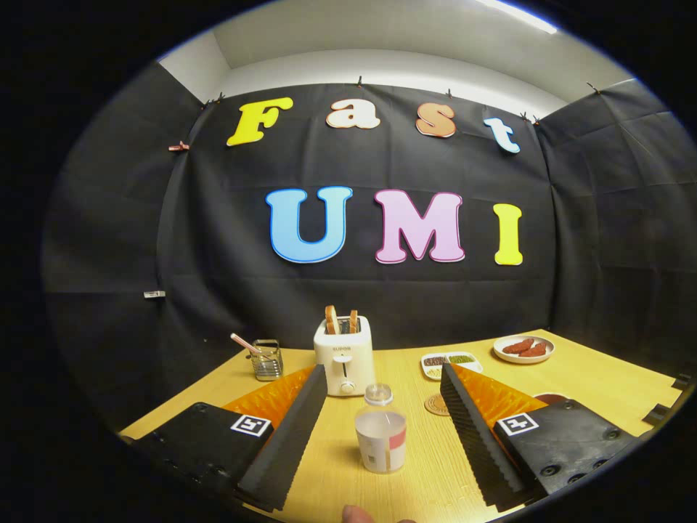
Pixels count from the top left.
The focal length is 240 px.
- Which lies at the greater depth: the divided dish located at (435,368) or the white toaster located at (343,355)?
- the divided dish
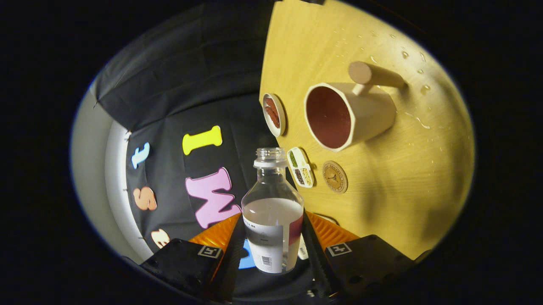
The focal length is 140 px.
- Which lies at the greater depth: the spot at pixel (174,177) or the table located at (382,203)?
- the spot at pixel (174,177)
